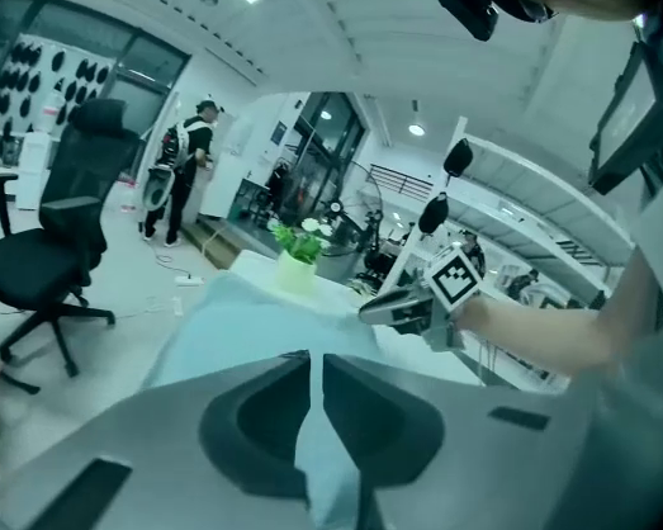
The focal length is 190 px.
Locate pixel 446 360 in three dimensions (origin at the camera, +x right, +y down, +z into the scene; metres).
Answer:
(0.332, 0.271, 0.477)

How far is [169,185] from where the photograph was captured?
4.477 feet

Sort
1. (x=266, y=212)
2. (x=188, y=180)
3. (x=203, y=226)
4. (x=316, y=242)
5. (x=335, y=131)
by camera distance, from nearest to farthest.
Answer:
(x=316, y=242), (x=188, y=180), (x=203, y=226), (x=266, y=212), (x=335, y=131)

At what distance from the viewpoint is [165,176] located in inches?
51.87

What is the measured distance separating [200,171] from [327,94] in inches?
167.65

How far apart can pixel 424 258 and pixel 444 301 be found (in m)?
1.00

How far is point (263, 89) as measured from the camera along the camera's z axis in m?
2.46

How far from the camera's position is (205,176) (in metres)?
2.31

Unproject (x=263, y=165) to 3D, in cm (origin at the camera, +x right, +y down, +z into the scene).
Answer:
(-134.2, -200.1, 341.9)

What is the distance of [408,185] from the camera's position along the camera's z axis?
6170mm

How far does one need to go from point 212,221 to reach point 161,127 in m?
1.53

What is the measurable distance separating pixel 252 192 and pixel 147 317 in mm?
3216

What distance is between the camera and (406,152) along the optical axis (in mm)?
6139

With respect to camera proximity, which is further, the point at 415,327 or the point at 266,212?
the point at 266,212

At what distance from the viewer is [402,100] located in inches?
164.80

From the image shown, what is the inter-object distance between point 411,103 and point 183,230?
19.957ft

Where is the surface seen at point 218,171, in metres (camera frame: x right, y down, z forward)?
(-1.667, -1.407, 2.412)

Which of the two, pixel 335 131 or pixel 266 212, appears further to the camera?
pixel 335 131

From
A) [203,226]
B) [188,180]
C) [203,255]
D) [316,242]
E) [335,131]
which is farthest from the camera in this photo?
[335,131]

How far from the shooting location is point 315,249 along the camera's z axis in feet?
1.53

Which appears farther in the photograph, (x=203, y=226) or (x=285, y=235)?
(x=203, y=226)

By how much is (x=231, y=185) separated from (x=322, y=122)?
11.610 ft

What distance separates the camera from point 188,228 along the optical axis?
7.132ft
